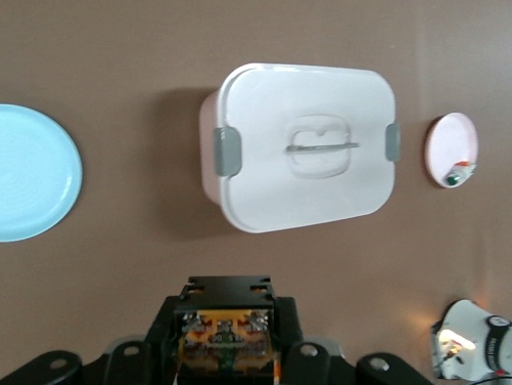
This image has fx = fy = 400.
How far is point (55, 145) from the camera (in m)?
0.563
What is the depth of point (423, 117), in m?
0.933
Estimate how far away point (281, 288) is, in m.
0.784
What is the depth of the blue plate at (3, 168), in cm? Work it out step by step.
Real size ≈ 18.4 cm
Opposite edges: (2, 104), (2, 241)
Size in pixels = 241 - 104 = 137 px
Depth = focal length × real size / size in pixels = 400 × 18.4 / 137 = 53.7 cm
